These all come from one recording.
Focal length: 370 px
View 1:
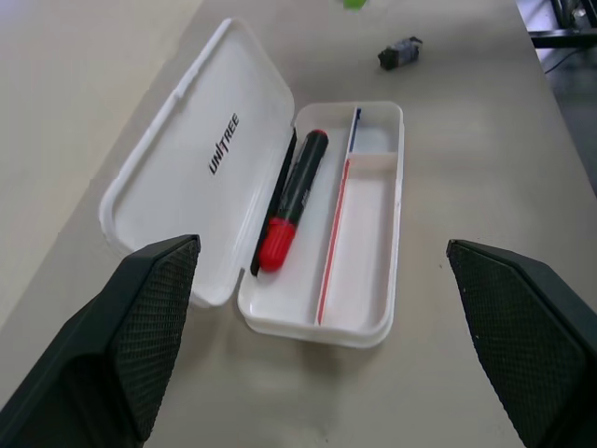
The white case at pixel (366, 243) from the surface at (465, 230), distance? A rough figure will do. ~63 mm
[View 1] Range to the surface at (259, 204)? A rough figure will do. ~252 mm
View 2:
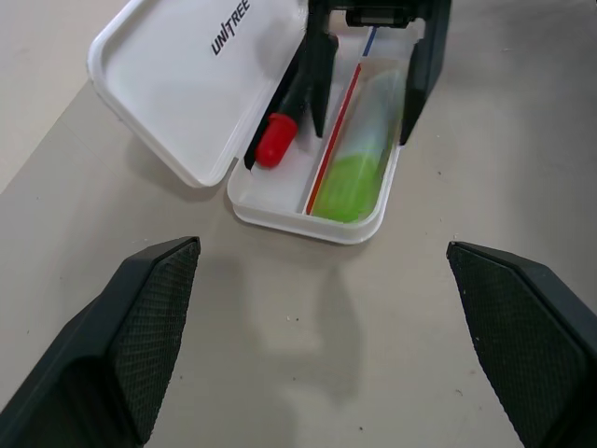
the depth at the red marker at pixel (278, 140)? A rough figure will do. ~228 mm
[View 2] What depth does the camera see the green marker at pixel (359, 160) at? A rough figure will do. ~210 mm
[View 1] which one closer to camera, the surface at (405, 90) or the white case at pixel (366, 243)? The white case at pixel (366, 243)
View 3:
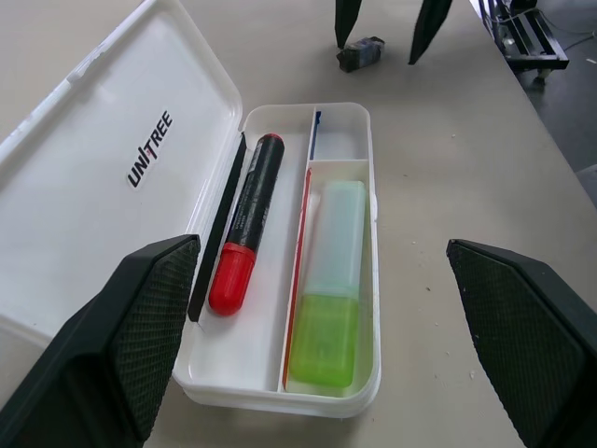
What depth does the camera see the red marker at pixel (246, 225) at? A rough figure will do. ~200 mm
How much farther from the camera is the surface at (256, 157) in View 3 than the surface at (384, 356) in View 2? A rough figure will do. 63 mm
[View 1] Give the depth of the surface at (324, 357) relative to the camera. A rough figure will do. ~204 mm
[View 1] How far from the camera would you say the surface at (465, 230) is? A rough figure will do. ~230 mm
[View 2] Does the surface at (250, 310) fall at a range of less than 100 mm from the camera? No
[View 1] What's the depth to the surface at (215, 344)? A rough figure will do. ~221 mm
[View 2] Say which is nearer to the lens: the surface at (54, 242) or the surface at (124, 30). The surface at (124, 30)
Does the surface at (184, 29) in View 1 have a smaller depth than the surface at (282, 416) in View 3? No
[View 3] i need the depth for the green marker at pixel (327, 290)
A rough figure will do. ~172 mm
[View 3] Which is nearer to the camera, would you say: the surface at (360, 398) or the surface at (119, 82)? The surface at (360, 398)
